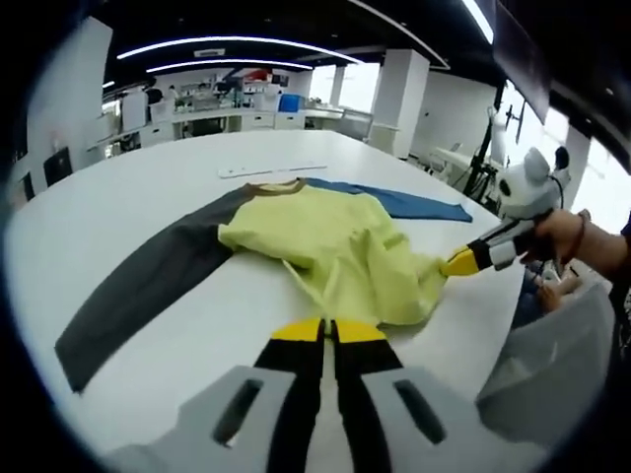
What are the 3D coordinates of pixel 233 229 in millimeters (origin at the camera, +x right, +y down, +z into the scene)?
(-116, -5, 246)

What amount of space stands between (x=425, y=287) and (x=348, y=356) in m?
0.180

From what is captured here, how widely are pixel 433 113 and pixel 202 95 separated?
5.763 meters

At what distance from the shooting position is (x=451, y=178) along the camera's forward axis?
213.0 cm

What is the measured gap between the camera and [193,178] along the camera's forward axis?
0.416 metres

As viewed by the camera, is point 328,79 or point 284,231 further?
point 328,79

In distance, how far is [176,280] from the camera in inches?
7.64

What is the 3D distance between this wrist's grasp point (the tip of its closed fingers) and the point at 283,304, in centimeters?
9.5

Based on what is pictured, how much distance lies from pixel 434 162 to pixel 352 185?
118.10 inches

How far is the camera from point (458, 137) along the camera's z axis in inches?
143.72

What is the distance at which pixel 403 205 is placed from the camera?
440mm

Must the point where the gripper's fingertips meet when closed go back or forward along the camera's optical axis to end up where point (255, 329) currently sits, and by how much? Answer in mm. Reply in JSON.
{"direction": "forward", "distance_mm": 52}

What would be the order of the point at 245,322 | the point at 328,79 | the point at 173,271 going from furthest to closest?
the point at 328,79 > the point at 173,271 > the point at 245,322

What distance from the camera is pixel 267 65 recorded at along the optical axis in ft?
16.195

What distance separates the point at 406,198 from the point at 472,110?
16.028 feet

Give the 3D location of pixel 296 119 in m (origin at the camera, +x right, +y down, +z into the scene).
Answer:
(-0.351, -1.402, 2.291)

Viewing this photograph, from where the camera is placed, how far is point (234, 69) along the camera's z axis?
4.479 metres

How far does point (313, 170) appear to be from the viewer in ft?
1.780

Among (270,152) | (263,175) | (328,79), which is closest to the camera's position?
(263,175)

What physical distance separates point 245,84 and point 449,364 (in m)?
6.522

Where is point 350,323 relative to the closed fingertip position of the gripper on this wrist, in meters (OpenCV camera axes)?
(0.016, -0.003, -0.023)

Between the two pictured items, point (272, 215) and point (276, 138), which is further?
point (276, 138)

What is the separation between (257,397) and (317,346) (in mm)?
38

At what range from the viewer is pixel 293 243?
24.9 cm

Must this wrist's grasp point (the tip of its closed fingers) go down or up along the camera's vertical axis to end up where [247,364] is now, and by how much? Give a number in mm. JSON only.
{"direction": "down", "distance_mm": 64}

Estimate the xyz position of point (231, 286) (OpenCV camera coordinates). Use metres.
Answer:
(-0.105, 0.060, 0.211)

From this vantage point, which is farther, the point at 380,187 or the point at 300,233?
the point at 380,187
